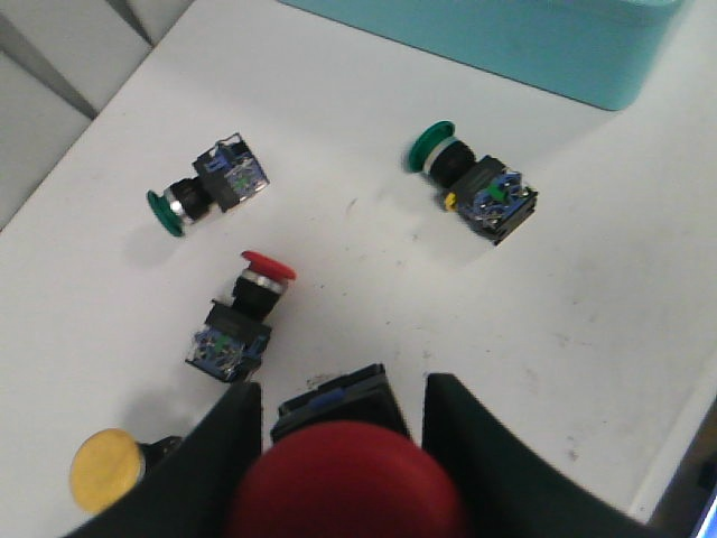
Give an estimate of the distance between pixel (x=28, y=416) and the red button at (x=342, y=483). About 36.9 cm
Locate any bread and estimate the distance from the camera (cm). This photo doesn't show any bread.
